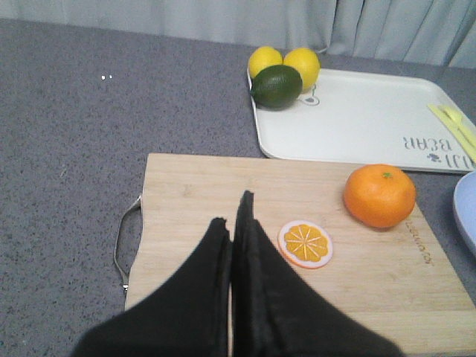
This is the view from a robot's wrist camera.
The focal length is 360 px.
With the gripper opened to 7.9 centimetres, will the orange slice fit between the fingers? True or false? True
